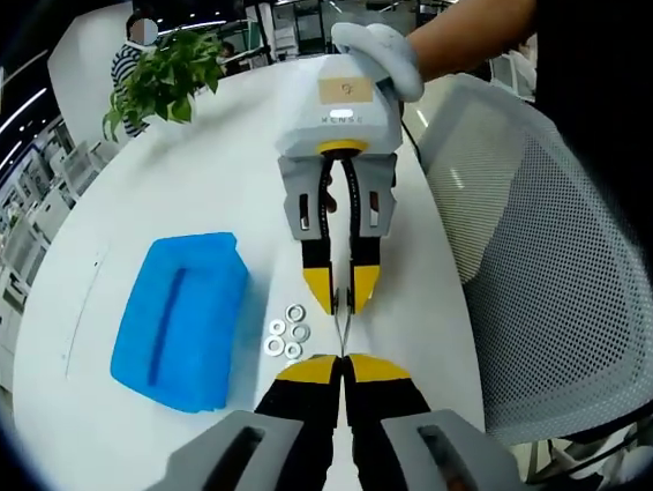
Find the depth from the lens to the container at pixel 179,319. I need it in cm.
22.9 centimetres
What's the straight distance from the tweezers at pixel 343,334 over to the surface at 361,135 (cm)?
16.3 centimetres
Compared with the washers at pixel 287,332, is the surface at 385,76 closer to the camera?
Yes
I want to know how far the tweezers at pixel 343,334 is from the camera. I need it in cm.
20.5 centimetres
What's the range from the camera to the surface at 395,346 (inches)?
7.5 inches
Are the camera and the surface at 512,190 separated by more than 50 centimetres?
No
